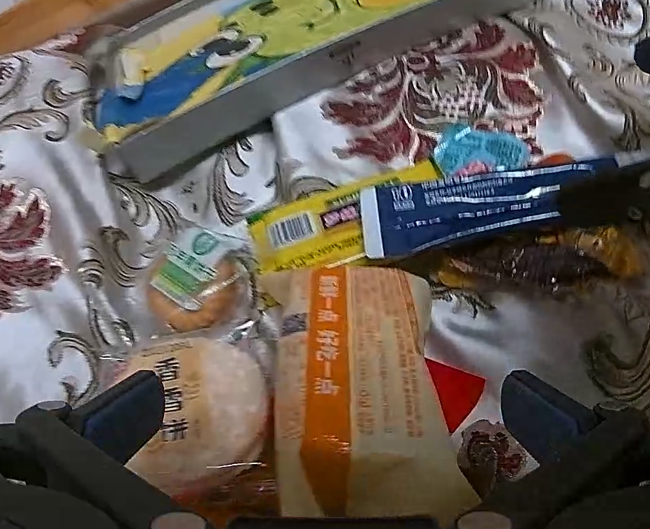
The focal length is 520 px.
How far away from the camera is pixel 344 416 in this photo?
144mm

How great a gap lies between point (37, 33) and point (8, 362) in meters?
0.379

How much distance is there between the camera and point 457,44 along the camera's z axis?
336 mm

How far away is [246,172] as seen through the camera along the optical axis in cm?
34.5

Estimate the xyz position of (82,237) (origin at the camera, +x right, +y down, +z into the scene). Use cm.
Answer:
(-14.6, -1.5, 29.1)

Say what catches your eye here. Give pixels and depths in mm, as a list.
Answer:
- orange-banded bread pack (362, 383): 155 mm
- grey tray (256, 103): 331 mm
- round pastry (194, 410): 200 mm
- yellow packet (313, 228): 264 mm
- small green-labelled cookie (194, 285): 249 mm
- long blue packet (466, 204): 240 mm

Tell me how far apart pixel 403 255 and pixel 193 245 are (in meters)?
0.105

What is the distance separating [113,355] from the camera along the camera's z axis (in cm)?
25.1

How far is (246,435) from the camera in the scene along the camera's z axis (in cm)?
19.2

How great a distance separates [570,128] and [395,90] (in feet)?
0.379

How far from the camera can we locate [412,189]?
0.254 meters

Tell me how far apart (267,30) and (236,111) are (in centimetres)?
15.8

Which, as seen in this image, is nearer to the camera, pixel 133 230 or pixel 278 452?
pixel 278 452

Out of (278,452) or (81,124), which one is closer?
(278,452)

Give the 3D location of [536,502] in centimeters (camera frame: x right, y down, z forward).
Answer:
(2.9, 3.4, 6.4)

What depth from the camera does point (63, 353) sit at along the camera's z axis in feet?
0.814

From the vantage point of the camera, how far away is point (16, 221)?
0.948 feet
